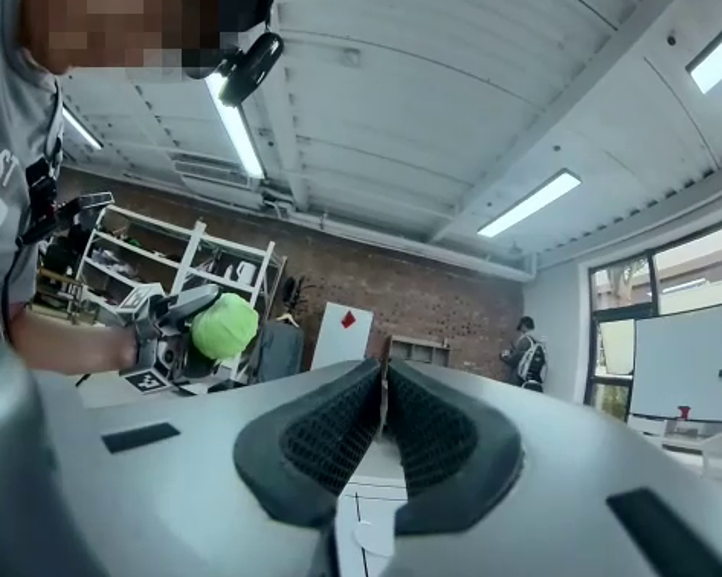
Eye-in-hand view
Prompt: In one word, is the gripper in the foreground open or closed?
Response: Closed

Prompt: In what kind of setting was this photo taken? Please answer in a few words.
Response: An indoor workshop-like room

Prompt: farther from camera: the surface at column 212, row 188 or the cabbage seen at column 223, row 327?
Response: The surface at column 212, row 188 is further away.

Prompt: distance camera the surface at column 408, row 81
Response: I'd estimate 114cm.

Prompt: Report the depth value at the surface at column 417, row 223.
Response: Somewhere near 314cm.

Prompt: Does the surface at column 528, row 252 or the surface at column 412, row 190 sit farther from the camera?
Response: It would be the surface at column 528, row 252.

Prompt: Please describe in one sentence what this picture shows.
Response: A wide-angle view past a pair of black textured gripper fingers shows a person at the left with a second gripper device at a round, light green object, while another person with a backpack stands near a brick wall in the background.

